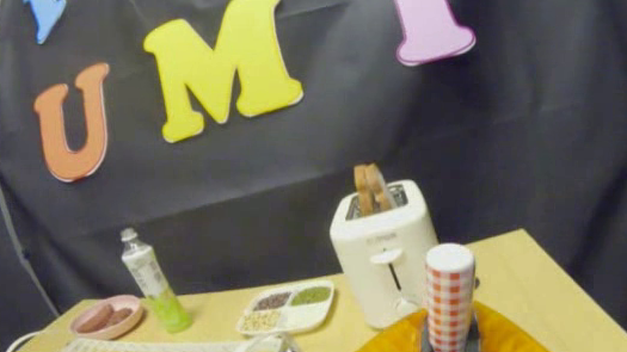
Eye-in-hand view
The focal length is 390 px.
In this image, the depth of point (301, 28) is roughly 0.773 m.
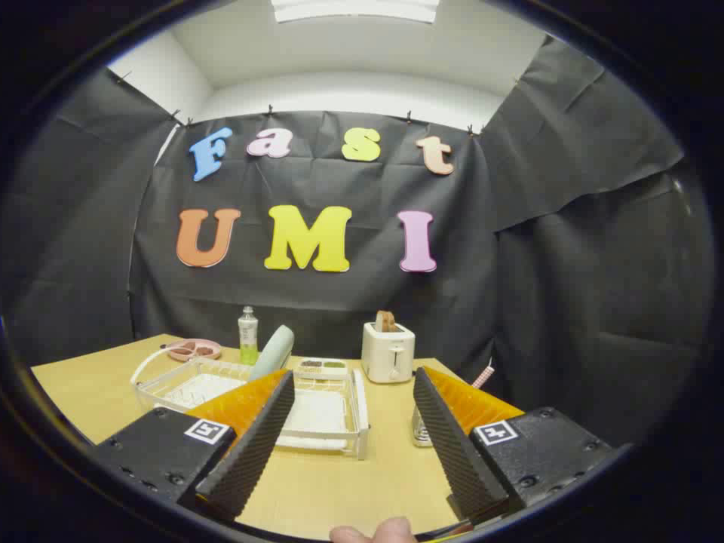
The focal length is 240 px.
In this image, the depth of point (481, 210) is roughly 1.082 m.
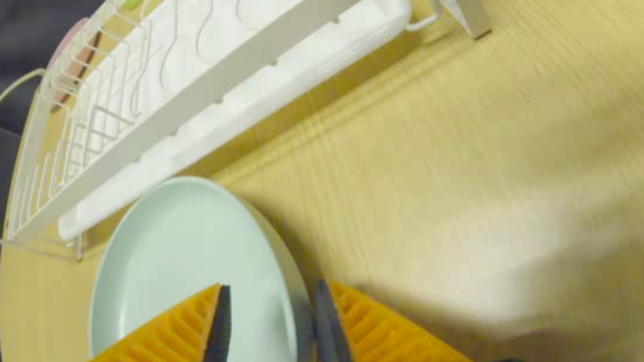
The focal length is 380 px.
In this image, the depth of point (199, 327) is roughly 0.113 m.
